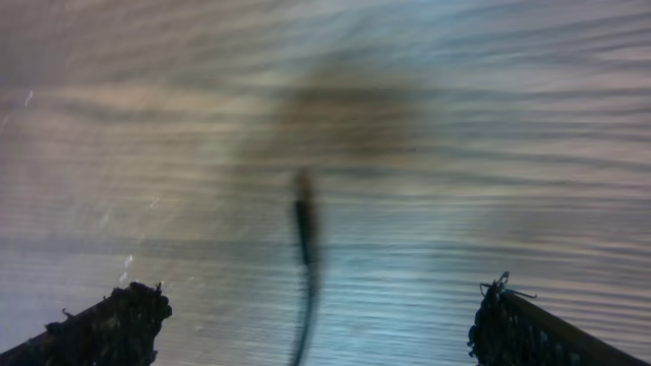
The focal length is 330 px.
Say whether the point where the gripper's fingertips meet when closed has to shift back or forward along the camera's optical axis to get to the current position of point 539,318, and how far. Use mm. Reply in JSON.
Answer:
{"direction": "back", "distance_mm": 22}

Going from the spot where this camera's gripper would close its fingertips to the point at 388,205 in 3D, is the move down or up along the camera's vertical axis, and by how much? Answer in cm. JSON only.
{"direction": "up", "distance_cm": 2.5}

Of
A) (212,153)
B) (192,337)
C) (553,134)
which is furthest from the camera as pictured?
(192,337)

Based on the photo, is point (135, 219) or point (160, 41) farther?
point (135, 219)

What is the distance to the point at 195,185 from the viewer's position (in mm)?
150

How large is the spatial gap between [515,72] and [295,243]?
111 mm

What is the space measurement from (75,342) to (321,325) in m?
0.113

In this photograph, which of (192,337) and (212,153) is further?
(192,337)

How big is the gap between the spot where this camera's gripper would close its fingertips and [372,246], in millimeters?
55

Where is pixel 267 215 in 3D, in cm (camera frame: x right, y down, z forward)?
(-2.5, 1.5, 14.8)

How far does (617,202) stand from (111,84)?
0.214 meters

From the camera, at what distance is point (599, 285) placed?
0.134 m

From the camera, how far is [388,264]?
0.476 ft

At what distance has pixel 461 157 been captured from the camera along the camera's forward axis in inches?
5.13

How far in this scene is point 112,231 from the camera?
0.163 m

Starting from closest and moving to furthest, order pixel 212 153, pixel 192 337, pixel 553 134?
pixel 553 134
pixel 212 153
pixel 192 337

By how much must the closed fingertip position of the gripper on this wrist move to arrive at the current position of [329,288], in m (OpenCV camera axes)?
(0.003, 0.014, 0.057)

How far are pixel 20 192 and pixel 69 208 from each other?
0.028 metres

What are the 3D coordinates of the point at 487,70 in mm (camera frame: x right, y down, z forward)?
(61, -41, 122)

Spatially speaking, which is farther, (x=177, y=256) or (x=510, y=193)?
(x=177, y=256)

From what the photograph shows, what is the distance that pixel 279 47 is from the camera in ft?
0.428

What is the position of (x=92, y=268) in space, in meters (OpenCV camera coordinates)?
(-0.120, 0.046, 0.170)

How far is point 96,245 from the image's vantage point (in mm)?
166

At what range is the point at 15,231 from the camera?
17.2 cm

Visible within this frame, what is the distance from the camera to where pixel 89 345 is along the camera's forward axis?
0.066 metres

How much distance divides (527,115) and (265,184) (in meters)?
0.107

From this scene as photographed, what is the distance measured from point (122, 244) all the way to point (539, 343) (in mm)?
174
